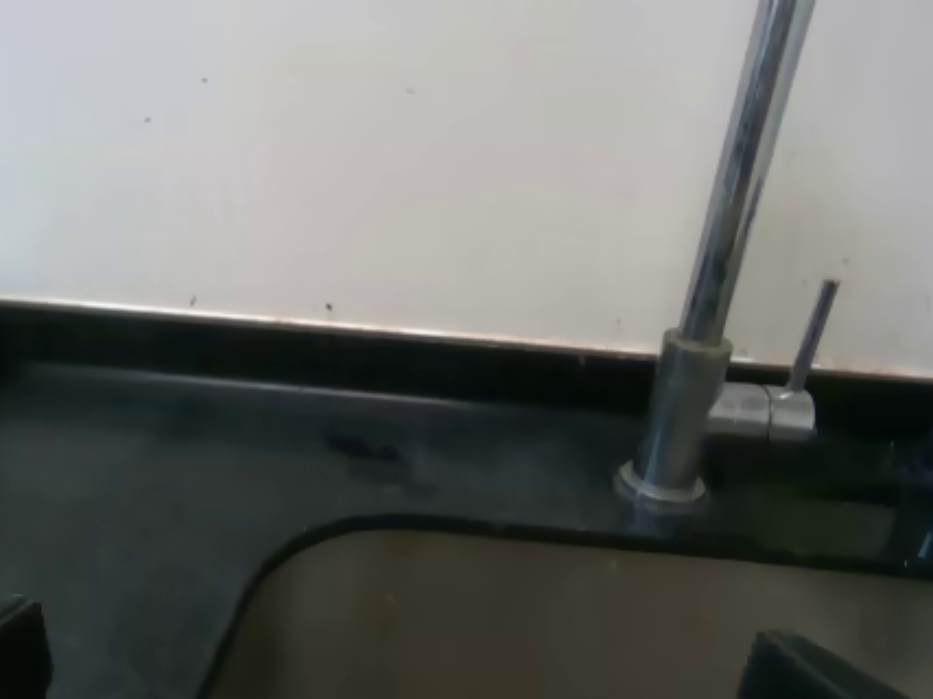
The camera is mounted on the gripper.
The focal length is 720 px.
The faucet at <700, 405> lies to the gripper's right.
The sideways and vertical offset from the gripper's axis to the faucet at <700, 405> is 0.165 metres to the right and 0.115 metres down.
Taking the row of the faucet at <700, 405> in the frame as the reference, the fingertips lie below it.
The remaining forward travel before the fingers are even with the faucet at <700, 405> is 0.284 metres.
